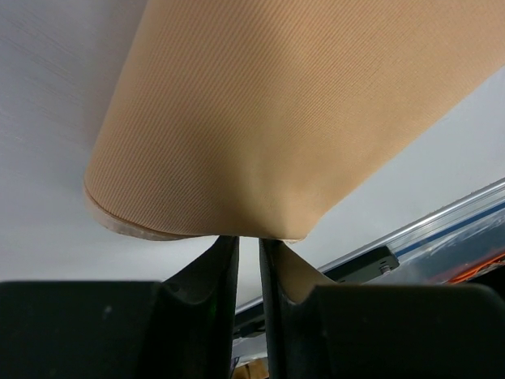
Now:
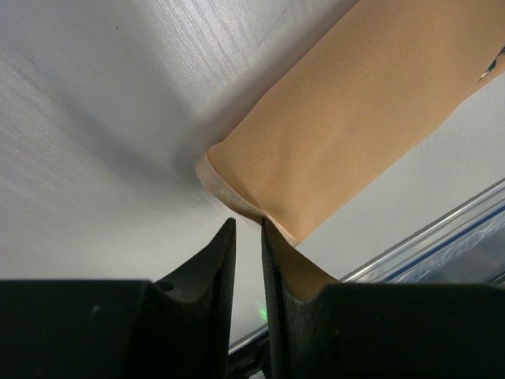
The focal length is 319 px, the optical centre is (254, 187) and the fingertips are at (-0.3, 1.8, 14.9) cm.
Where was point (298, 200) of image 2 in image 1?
[277, 202]
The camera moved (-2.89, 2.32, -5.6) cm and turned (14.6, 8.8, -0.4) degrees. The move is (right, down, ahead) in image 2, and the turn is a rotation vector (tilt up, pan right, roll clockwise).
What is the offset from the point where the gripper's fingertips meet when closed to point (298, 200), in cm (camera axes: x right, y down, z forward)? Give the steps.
Same point in image 1: (277, 202)
Lens distortion: small
Without the rotation = (277, 202) rotated by (-14.6, -8.8, 0.4) degrees = (227, 287)
Parallax in y = 287 − 200 = 87 px
Pixels from centre = 287 − 187 = 100 px
Depth = (focal length × move down − pixels from centre × move ahead) ÷ parallax = (319 × 2.32 − 100 × (-5.6)) ÷ 87 = (740.08 − (-560)) ÷ 87 = 1300.08 ÷ 87 = 14.9 cm
Right of the camera = (x − centre x) × depth ÷ focal length = (298 − 254) × 14.9 ÷ 319 = 2.1 cm
Down from the camera = (y − centre y) × depth ÷ focal length = (200 − 187) × 14.9 ÷ 319 = 0.6 cm
Offset = (right, down, depth) − fingertips = (2.1, 0.6, 14.9) − (-0.3, 1.8, 14.9) = (2.4, -1.2, 0.0) cm
Between the fingers? maybe
